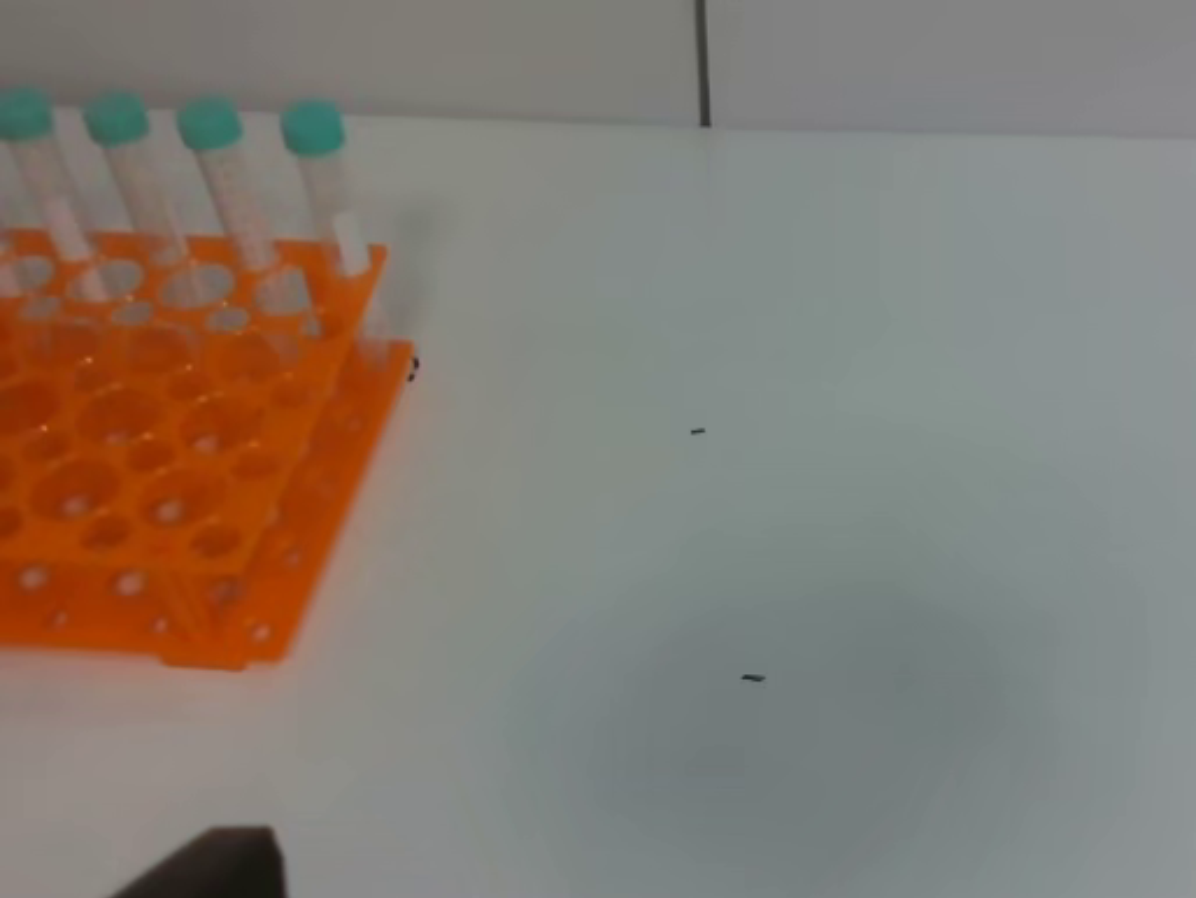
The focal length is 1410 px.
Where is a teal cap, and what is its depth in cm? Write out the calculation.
Location: (210, 126)
Edge pixels: (179, 134), (239, 114)
Span in the image = √((239 - 179)² + (134 - 114)²) = 63 px
Real span ≈ 2.1 cm
Distance = focal length · real span / span in the image = 1410 · 2.1 / 63 = 47.0 cm
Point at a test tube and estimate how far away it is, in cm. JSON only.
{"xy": [29, 133], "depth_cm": 50.3}
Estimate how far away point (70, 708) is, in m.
0.47
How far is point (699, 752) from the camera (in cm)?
45.0
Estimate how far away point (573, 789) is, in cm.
44.2
